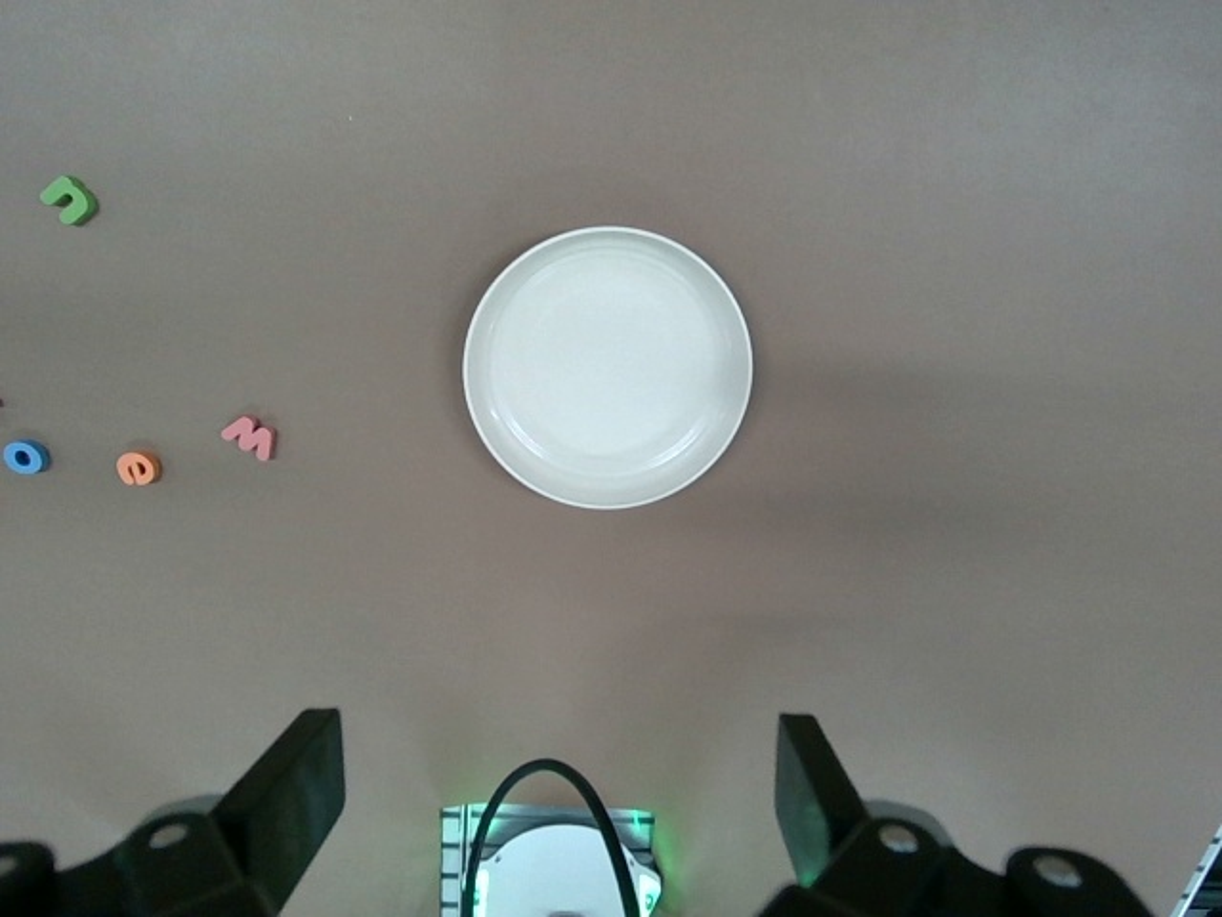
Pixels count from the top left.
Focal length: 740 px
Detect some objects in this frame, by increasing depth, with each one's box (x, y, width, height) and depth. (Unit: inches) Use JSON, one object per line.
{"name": "white plate", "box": [464, 227, 288, 281], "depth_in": 20.7}
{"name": "orange letter", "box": [116, 451, 44, 36], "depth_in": 20.9}

